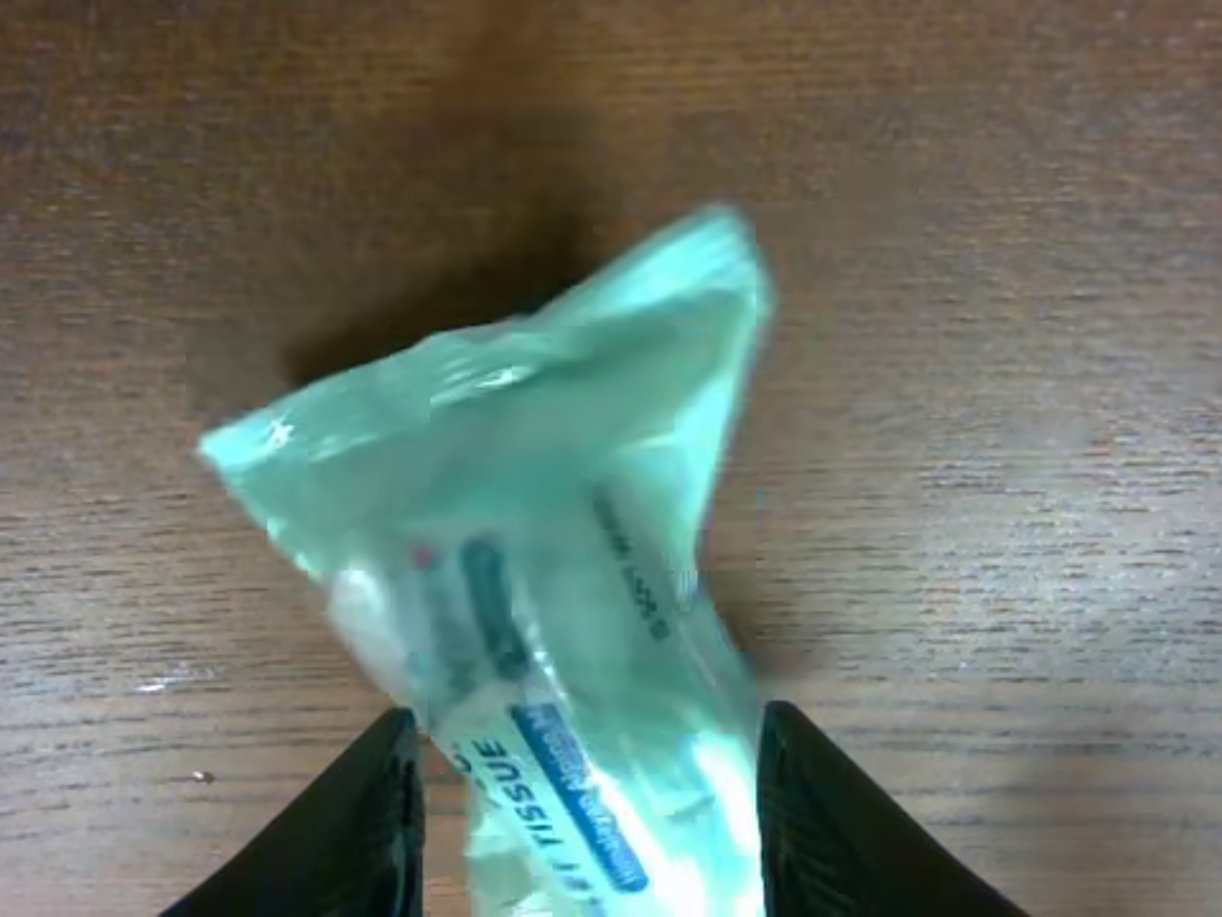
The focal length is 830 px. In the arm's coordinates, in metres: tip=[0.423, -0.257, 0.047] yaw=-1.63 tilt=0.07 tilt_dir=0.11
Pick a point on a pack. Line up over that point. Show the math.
Pack: pixel (540, 561)
Going straight down, the gripper lands at: (587, 745)
Offset right in the picture: about -0.006 m
Offset up in the picture: about 0.021 m
Picture right, in the arm's axes = (cos(yaw), sin(yaw)) = (cos(-1.63), sin(-1.63)) = (-0.059, -0.998)
Picture up, in the arm's axes = (-sin(yaw), cos(yaw)) = (0.998, -0.059)
Move = offset right * picture right + offset up * picture up = -0.006 * (-0.059, -0.998) + 0.021 * (0.998, -0.059) = (0.021, 0.005) m
Target = tip + move = (0.423, -0.257) + (0.021, 0.005) = (0.444, -0.252) m
Length of the move = sqrt(0.021^2 + 0.005^2) = 0.022 m
Lined up before the move (within 0.02 m)? 0.022 >= 0.02, so no
